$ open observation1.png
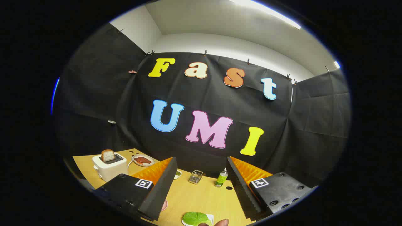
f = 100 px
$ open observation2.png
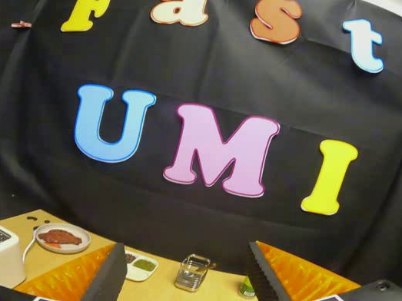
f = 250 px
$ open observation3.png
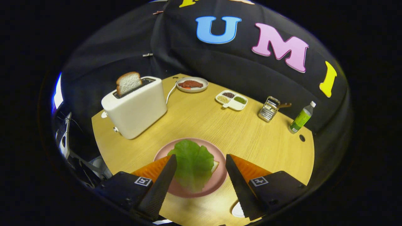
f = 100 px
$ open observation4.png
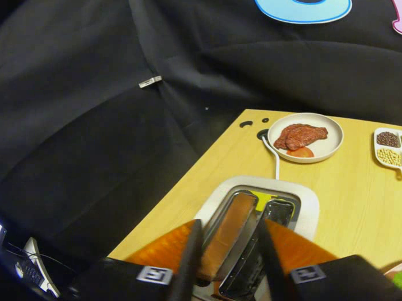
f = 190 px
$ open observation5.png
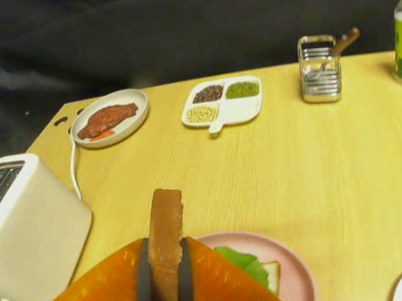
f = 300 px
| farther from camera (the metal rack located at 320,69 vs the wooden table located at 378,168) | metal rack |
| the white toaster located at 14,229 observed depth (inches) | 10 |
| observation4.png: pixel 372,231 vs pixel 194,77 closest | pixel 372,231 |
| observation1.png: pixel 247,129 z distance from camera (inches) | 31 |
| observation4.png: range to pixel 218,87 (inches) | 27 |
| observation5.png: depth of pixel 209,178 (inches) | 17 |
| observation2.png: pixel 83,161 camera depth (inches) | 34 |
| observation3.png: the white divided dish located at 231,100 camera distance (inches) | 19 |
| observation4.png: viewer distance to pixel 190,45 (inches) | 24 |
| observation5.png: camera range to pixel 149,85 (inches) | 31 |
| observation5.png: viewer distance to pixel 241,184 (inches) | 16 |
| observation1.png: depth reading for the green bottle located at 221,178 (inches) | 22 |
